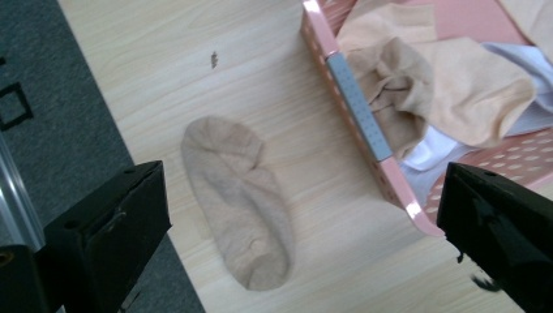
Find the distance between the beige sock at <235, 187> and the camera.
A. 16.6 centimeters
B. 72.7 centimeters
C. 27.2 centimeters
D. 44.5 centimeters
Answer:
C
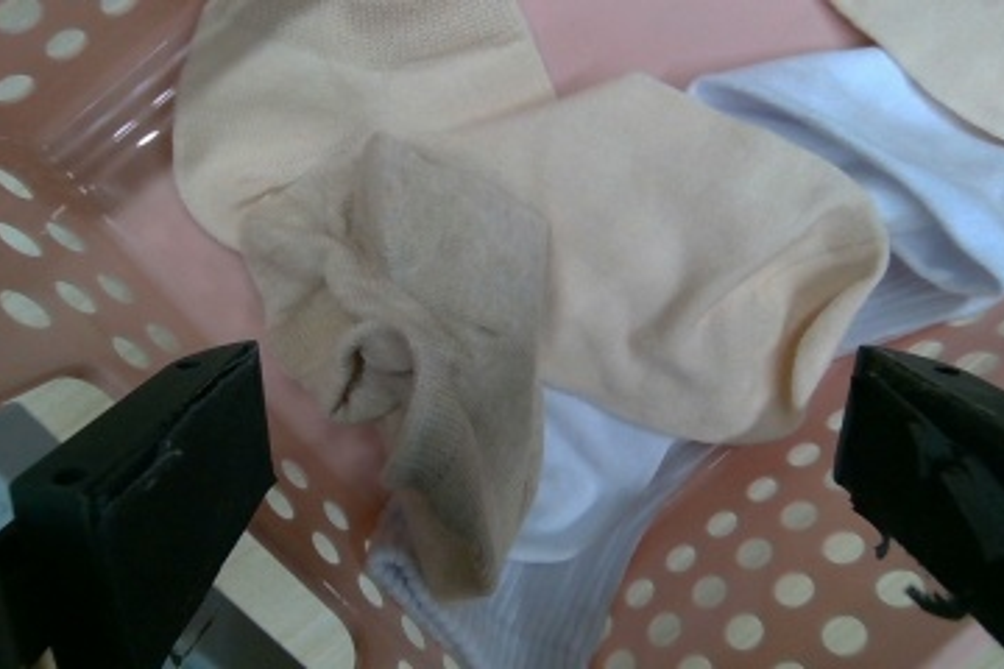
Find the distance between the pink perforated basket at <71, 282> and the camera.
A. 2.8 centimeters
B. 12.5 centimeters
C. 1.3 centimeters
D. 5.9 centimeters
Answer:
B
